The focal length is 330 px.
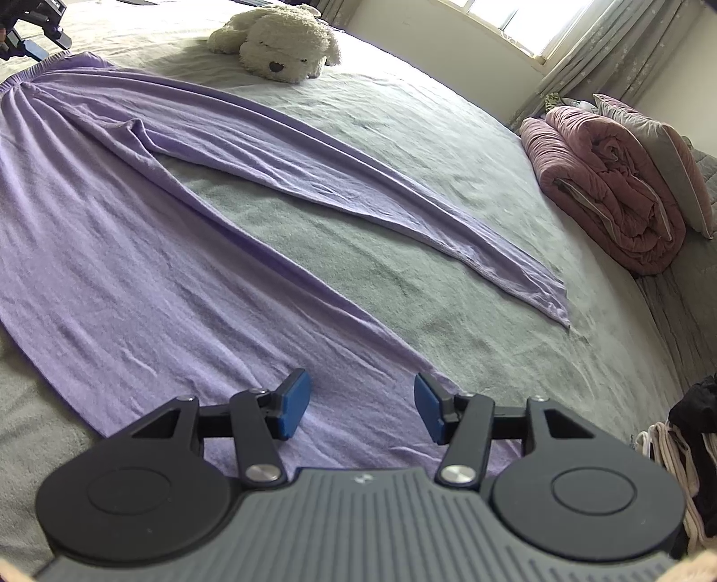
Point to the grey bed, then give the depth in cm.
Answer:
(403, 291), 23.6 cm

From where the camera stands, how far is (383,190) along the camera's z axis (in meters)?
0.314

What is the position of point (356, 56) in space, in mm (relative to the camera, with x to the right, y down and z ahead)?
(-12, -698, 783)

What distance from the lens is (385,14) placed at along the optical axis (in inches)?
69.14

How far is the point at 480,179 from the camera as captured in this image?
499mm

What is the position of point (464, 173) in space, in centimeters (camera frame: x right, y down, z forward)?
(16.1, -19.4, 47.9)

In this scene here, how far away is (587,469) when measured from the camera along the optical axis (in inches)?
1.94

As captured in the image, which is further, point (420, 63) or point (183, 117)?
point (420, 63)

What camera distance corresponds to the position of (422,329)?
0.725 ft

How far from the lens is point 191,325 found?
0.149 m

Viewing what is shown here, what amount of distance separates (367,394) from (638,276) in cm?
101.3

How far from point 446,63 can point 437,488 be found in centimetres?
252.8

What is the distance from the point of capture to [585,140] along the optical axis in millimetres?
646

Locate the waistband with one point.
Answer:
[27, 74]

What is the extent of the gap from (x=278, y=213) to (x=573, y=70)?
92.74 inches

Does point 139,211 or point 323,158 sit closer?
point 139,211

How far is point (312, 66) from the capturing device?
0.435 m

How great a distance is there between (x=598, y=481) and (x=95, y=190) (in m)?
0.271

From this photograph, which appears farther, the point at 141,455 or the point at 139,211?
the point at 139,211

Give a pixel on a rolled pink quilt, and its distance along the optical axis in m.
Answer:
[604,188], 0.664 m
